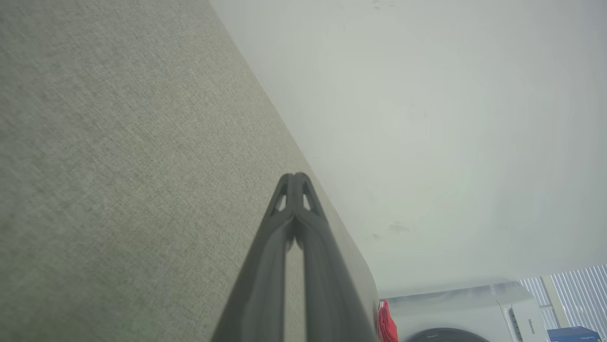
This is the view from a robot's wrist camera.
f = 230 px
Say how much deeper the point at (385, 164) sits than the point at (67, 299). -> 613 mm
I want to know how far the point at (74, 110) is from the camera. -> 133 mm
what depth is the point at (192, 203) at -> 186 mm
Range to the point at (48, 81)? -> 125 mm
